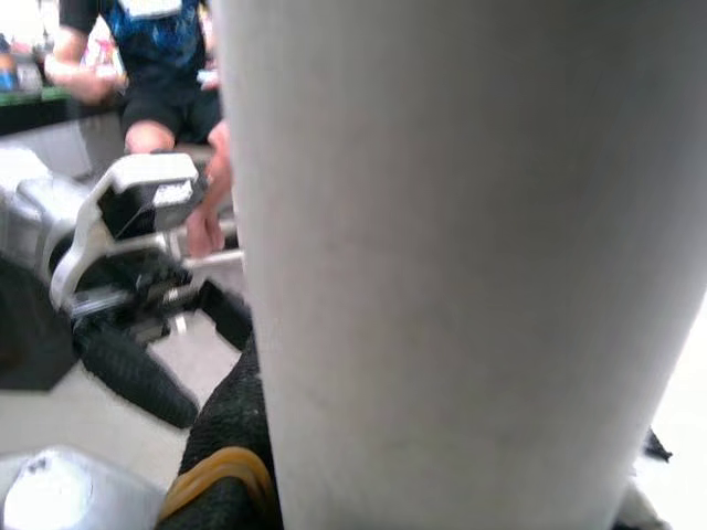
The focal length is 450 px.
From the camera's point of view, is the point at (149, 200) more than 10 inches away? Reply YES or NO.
NO
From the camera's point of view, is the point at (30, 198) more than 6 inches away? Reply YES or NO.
YES
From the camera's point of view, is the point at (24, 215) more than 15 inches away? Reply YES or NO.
NO
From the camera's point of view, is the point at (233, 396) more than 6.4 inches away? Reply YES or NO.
NO
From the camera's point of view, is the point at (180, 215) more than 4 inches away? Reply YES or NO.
YES
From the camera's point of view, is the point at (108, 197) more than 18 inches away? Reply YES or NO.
NO
